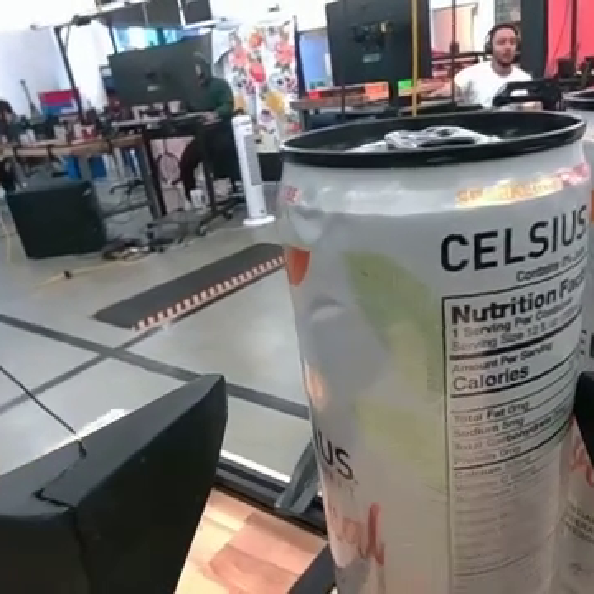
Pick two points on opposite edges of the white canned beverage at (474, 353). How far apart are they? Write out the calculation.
Real span ~ 5.0 cm
Edges: (302, 353), (576, 353)
Span in pixels = 576 - 302 = 274 px
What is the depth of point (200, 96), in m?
3.891
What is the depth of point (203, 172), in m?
4.576
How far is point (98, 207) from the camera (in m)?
4.142
